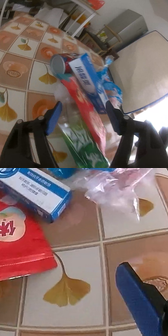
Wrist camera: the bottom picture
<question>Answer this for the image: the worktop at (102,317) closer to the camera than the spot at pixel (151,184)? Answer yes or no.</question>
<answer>Yes</answer>
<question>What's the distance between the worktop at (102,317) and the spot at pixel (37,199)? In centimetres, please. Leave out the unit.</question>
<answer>16.2</answer>
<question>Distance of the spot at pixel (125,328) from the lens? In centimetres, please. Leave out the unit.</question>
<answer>18.0</answer>
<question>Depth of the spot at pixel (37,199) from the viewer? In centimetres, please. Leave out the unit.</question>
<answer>22.5</answer>
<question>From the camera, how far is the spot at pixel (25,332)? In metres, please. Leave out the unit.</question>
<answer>0.190</answer>
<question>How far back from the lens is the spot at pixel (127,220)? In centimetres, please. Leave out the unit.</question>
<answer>23.5</answer>
